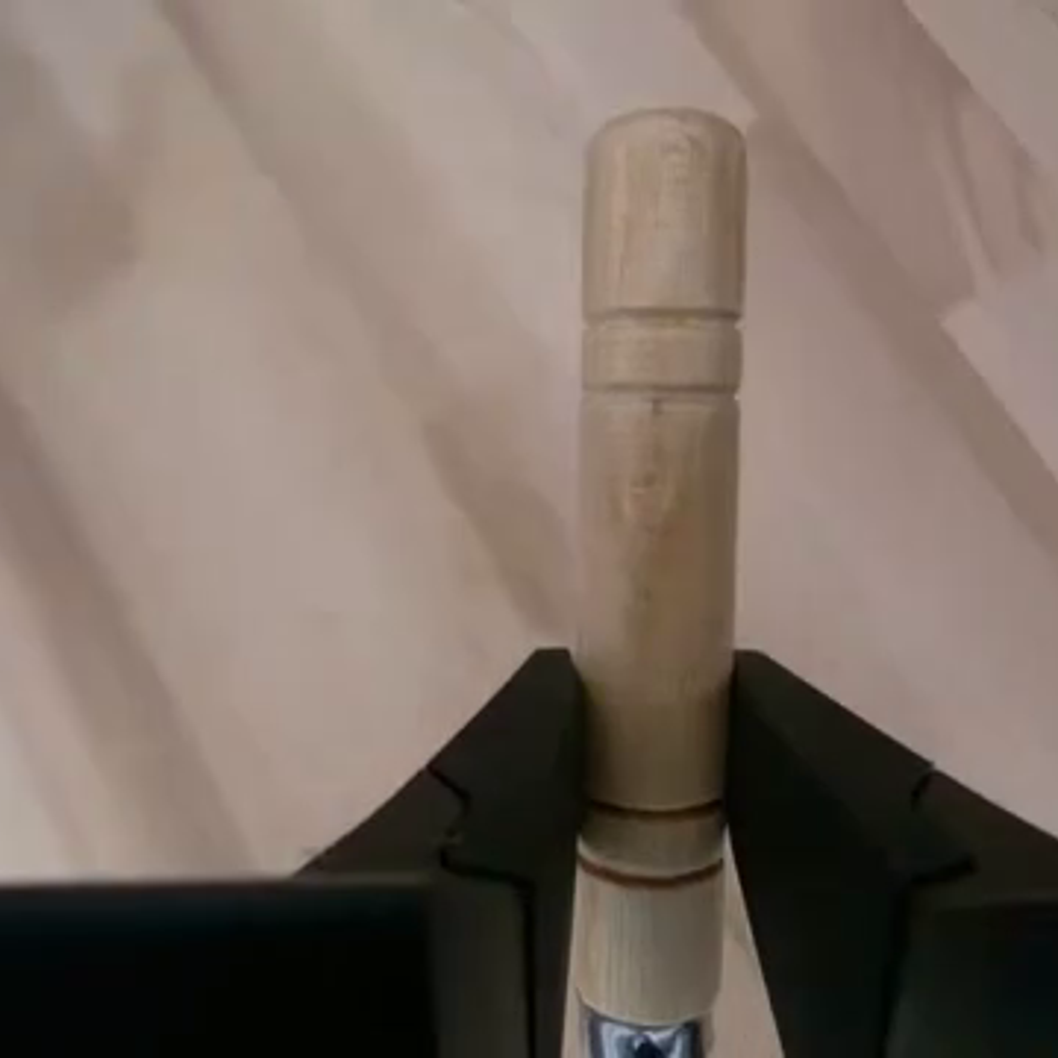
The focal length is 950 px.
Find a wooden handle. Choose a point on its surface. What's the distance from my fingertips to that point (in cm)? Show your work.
Where the fingertips would meet: at (654, 703), depth ≈ 11.0 cm
Wooden handle: at (665, 180), depth ≈ 9.0 cm
Forward = object depth - fingertip depth = 9.0 - 11.0 = -2.0 cm
Right of the fingertips ≈ -0.1 cm
Down from the fingertips ≈ -5.3 cm
Distance = sqrt(forward^2 + right^2 + down^2) = sqrt((-2.0)^2 + (-0.1)^2 + (-5.3)^2) = 5.7 cm
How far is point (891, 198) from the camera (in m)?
0.269
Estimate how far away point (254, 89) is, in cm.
31.1
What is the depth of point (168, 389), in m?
0.305
